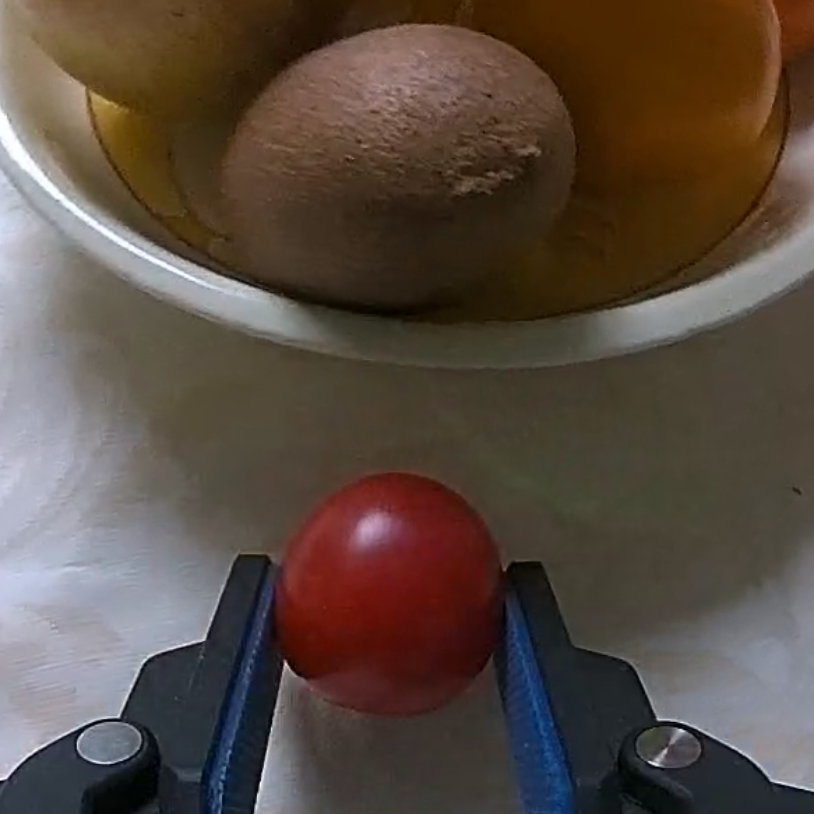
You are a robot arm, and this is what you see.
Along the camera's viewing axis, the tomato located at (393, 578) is 10.4 cm out.
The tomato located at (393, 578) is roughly 2.9 cm across.
